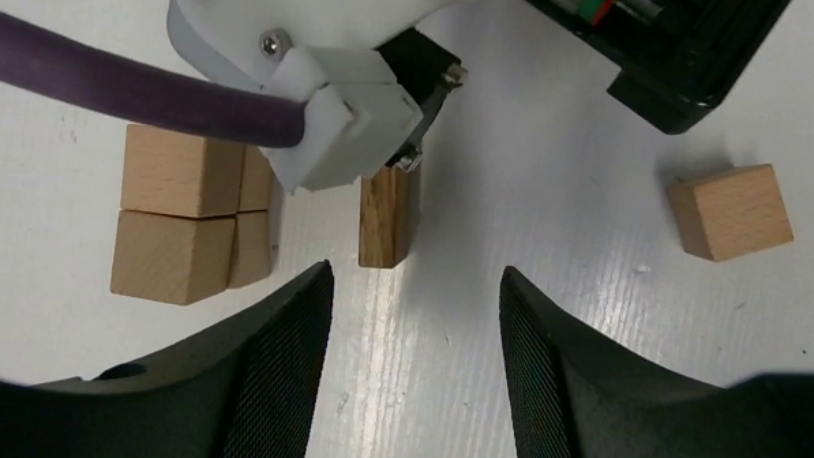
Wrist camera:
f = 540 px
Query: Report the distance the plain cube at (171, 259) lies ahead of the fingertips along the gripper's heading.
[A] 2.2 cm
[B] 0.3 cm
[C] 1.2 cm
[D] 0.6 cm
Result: A
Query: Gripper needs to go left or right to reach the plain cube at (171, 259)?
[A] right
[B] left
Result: B
